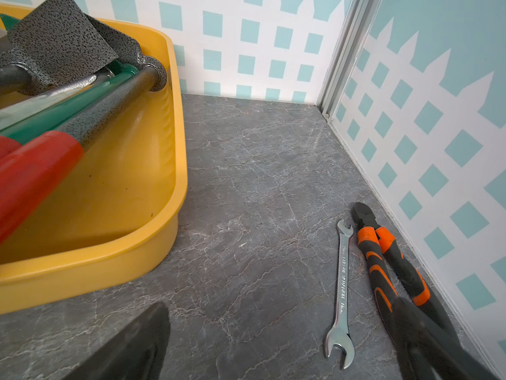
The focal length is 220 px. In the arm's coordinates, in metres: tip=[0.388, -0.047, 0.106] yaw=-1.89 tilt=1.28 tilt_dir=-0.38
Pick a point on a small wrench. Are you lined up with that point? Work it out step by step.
Small wrench: pixel (337, 337)
Spot straight below the gripper: (251, 370)
Error right in the image: about 0.068 m
Error up in the image: about 0.023 m
Image right, in the arm's axes = (cos(yaw), sin(yaw)) = (cos(-1.89), sin(-1.89)) = (-0.314, -0.949)
Image up, in the arm's axes = (-sin(yaw), cos(yaw)) = (0.949, -0.314)
Move = error right * image right + error up * image up = 0.068 * (-0.314, -0.949) + 0.023 * (0.949, -0.314) = (0.000, -0.072) m
Goal = tip + move = (0.388, -0.047) + (0.000, -0.072) = (0.388, -0.119) m
Distance to move = sqrt(0.000^2 + (-0.072)^2) = 0.072 m
Lined up (within 0.02 m)? 0.072 >= 0.02, so no
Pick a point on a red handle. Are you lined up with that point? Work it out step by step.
Red handle: pixel (17, 179)
Spot straight below the gripper: (251, 370)
Error right in the image: about -0.140 m
Error up in the image: about 0.055 m
Image right, in the arm's axes = (cos(yaw), sin(yaw)) = (cos(-1.89), sin(-1.89)) = (-0.314, -0.949)
Image up, in the arm's axes = (-sin(yaw), cos(yaw)) = (0.949, -0.314)
Move = error right * image right + error up * image up = -0.140 * (-0.314, -0.949) + 0.055 * (0.949, -0.314) = (0.096, 0.116) m
Goal = tip + move = (0.388, -0.047) + (0.096, 0.116) = (0.484, 0.069) m
Distance to move = sqrt(0.096^2 + 0.116^2) = 0.151 m
Lined up (within 0.02 m)? 0.151 >= 0.02, so no
